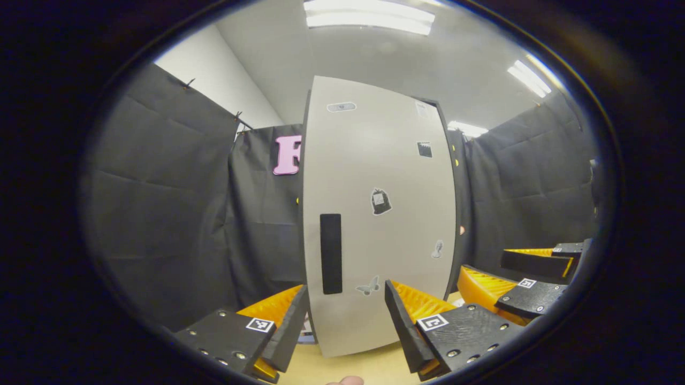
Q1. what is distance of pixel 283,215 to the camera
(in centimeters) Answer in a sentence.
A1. Relative to the camera, pixel 283,215 sits at a depth of 101.1 cm.

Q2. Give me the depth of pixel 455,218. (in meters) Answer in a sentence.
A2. From the lens, pixel 455,218 is about 0.385 m away.

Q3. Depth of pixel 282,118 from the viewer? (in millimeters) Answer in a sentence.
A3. The range from the camera to pixel 282,118 is 2896 mm.

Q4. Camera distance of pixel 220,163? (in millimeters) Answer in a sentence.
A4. From where the picture was taken, pixel 220,163 is about 948 mm away.

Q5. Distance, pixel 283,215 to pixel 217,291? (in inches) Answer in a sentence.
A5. The real-world distance between pixel 283,215 and pixel 217,291 is approximately 29.2 in.

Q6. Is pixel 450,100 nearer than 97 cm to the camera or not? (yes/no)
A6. No.

